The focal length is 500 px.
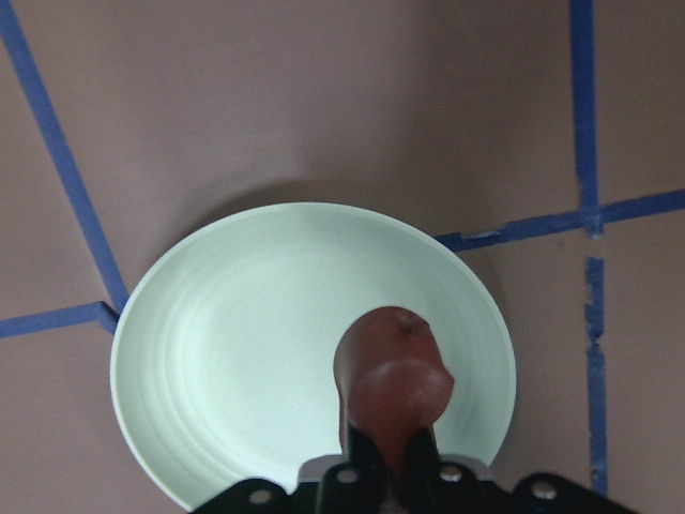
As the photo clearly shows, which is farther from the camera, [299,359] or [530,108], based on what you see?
[299,359]

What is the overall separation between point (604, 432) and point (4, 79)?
354mm

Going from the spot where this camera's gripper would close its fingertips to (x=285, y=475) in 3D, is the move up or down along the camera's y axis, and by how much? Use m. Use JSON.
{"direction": "down", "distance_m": 0.068}

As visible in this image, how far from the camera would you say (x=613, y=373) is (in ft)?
0.886

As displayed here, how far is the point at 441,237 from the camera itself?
0.801 ft

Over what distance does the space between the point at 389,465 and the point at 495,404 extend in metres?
0.133

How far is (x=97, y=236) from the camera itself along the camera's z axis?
24.4 centimetres

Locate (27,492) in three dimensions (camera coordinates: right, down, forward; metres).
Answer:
(-0.192, 0.141, 0.298)

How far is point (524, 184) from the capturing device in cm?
23.5

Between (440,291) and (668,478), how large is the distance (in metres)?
0.193

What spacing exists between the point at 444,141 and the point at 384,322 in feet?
0.369

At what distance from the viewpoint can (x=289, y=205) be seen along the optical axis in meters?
0.211

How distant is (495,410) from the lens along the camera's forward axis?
25.2 cm

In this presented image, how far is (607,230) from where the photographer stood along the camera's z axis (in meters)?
0.243

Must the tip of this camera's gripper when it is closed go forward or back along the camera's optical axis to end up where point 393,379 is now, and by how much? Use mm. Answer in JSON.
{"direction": "back", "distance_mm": 26}

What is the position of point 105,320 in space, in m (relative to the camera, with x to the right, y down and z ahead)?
(-0.126, 0.032, 0.260)

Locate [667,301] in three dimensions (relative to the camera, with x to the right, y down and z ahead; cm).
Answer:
(16.6, 2.2, 25.6)

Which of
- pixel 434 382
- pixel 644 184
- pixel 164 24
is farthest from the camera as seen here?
pixel 644 184

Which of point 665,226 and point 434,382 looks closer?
point 434,382

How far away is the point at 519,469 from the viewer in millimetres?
291

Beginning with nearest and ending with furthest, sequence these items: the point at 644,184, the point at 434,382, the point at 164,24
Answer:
1. the point at 434,382
2. the point at 164,24
3. the point at 644,184

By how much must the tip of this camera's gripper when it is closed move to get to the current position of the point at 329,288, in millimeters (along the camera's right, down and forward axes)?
(-21, -43, 89)

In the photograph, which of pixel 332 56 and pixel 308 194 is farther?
pixel 308 194

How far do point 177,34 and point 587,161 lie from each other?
19.2 centimetres

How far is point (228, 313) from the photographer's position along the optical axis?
254 millimetres

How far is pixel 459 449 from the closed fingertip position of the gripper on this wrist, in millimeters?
126

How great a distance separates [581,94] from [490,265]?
0.087 meters
